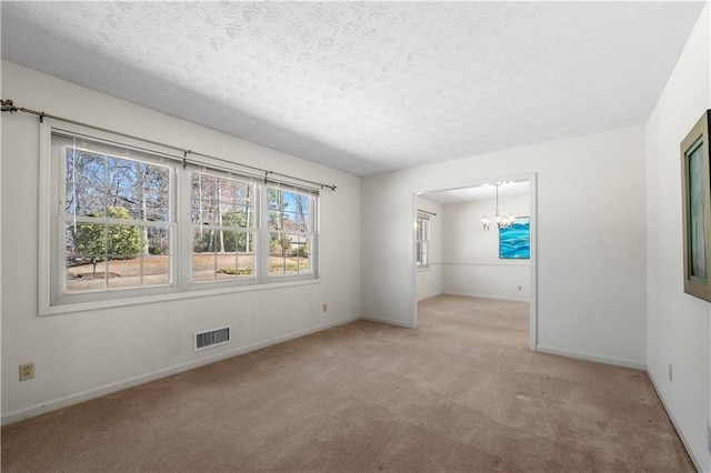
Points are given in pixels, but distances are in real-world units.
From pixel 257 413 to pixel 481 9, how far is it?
299cm

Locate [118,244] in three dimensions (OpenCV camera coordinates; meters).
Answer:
(-2.11, 0.07, 2.80)

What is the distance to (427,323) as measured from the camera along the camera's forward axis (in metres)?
5.23

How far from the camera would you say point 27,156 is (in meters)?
2.29

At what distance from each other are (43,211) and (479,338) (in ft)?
15.7

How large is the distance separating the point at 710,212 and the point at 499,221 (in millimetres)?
5356

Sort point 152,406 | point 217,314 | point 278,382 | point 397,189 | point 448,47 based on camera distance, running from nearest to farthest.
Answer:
point 448,47, point 152,406, point 278,382, point 217,314, point 397,189

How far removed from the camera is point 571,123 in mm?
3246

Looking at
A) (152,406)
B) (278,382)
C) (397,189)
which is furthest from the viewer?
(397,189)

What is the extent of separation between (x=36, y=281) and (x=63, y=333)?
44 cm

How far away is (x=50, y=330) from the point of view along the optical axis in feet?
7.77

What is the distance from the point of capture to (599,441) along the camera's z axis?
2.02 m

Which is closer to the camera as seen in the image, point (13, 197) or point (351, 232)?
point (13, 197)

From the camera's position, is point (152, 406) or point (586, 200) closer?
point (152, 406)

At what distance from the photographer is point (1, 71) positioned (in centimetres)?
220

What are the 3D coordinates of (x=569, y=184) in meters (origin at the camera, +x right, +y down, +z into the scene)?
(2.48, -0.60, 3.66)

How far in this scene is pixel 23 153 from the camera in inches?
89.7

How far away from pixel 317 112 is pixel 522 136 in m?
2.36

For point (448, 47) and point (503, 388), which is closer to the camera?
point (448, 47)

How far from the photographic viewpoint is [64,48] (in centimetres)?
207

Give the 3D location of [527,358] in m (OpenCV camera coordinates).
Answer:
(1.93, 1.37, 3.55)

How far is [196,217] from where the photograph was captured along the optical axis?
3.33m

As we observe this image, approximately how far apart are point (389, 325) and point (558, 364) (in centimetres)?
234
